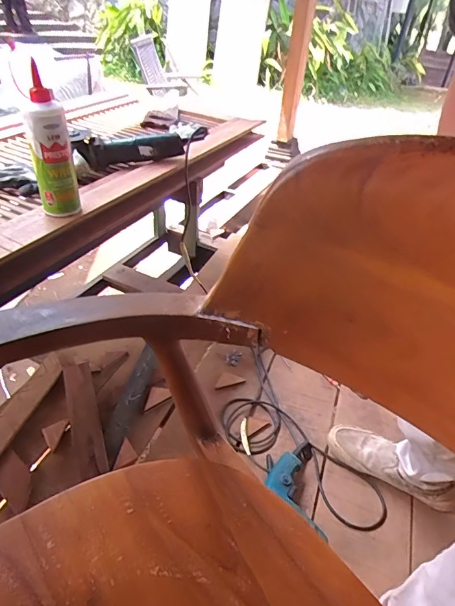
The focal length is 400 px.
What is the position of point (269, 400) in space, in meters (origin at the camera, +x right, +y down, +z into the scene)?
(0.111, 0.256, 1.064)

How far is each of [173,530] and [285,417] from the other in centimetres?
67.2

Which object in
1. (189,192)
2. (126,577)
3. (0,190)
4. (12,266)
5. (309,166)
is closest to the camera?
(309,166)

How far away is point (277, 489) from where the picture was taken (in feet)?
2.728

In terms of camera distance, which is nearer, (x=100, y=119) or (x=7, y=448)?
(x=7, y=448)

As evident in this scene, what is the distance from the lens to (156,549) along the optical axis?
0.382 meters

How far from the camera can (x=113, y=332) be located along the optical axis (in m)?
0.336

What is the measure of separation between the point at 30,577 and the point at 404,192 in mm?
425

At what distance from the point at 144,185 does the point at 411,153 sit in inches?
28.84

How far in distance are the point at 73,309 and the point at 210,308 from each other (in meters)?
0.112

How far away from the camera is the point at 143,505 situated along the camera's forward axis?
0.407 meters

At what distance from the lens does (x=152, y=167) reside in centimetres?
94.9

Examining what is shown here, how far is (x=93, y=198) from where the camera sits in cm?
80.1

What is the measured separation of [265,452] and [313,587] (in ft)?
1.926

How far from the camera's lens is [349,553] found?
0.818 m

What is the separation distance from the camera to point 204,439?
49.7 cm

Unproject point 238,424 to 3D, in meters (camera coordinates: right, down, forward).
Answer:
(0.027, 0.304, 1.009)

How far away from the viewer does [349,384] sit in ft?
1.084

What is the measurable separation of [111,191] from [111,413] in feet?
1.782

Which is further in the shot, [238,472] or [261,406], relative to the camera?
[261,406]

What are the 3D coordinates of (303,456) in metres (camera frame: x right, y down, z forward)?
(0.179, 0.362, 0.953)

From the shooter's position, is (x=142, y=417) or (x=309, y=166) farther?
(x=142, y=417)

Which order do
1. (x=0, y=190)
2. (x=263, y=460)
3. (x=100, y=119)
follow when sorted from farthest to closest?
1. (x=100, y=119)
2. (x=263, y=460)
3. (x=0, y=190)
